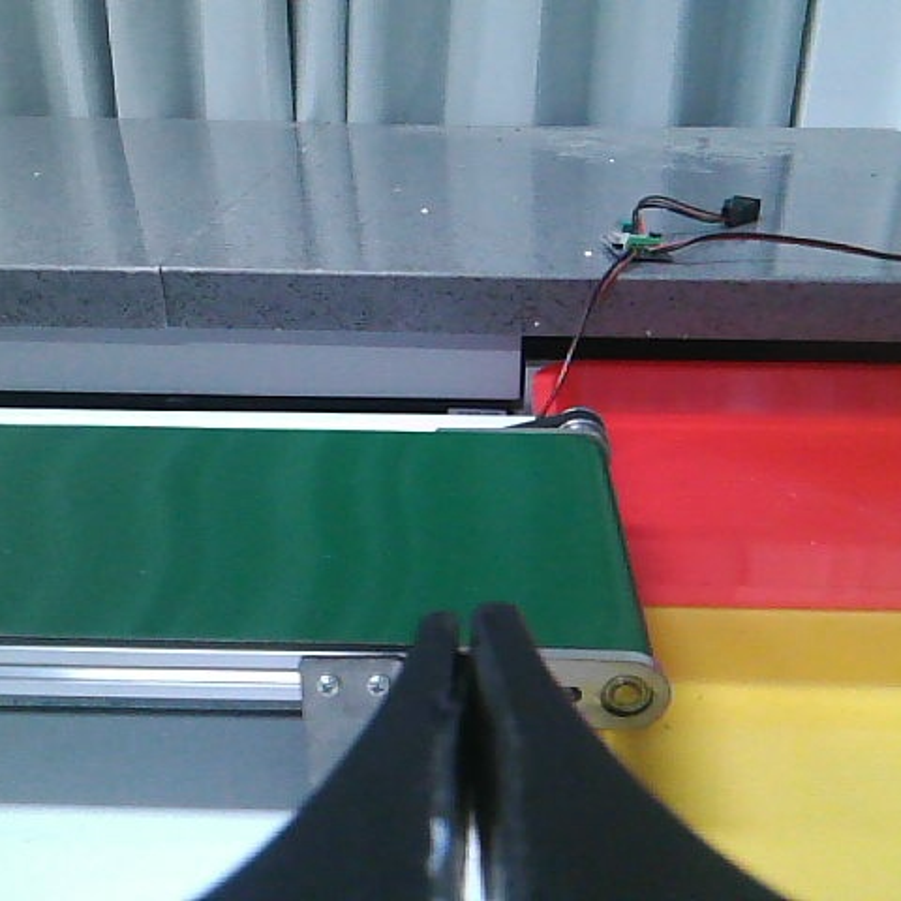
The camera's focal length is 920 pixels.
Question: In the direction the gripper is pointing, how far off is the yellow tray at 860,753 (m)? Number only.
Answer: 0.175

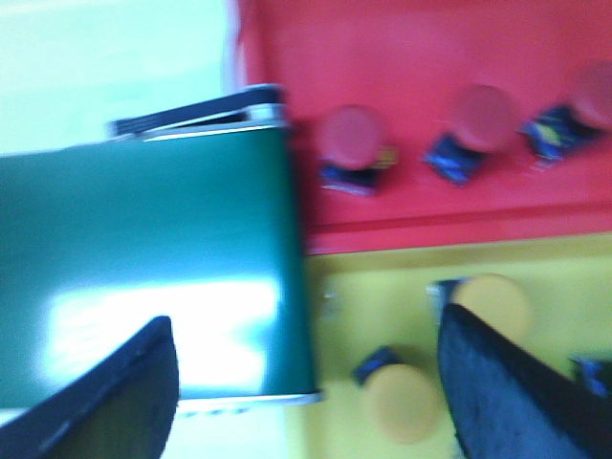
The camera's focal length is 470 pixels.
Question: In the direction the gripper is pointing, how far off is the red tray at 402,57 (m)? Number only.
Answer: 0.272

